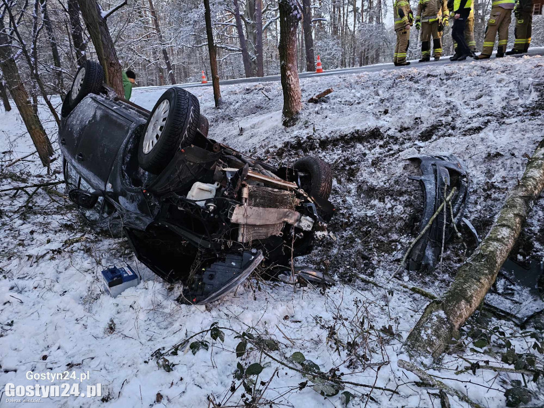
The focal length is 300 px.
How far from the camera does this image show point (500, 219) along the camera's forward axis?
3066mm

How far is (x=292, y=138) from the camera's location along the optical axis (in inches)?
232

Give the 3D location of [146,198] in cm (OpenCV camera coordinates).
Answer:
(-121, -5, 293)

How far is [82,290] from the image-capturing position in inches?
118

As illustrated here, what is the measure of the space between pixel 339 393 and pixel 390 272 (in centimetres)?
199

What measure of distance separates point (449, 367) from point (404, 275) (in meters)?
1.52

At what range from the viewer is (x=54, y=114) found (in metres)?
6.64

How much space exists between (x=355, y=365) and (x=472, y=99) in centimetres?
479

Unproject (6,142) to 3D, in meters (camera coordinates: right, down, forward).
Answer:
(-8.51, -1.98, 9.75)

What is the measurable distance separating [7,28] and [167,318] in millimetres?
7163

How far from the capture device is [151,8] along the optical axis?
841 inches

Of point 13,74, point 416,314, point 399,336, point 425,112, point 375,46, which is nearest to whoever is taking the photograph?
point 399,336

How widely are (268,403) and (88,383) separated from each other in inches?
48.2

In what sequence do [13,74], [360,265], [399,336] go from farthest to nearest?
[13,74] → [360,265] → [399,336]

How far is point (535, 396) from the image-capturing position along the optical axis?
1.65m

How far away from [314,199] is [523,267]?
7.27ft

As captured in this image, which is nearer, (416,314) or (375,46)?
(416,314)

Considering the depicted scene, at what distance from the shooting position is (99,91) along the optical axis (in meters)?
4.13

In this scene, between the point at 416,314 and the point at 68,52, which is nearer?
the point at 416,314

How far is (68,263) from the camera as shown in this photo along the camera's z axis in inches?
134

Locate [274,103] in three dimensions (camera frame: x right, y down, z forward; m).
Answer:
(0.07, -2.49, 7.56)

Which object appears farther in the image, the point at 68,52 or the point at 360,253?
the point at 68,52

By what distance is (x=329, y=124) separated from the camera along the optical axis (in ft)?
19.0
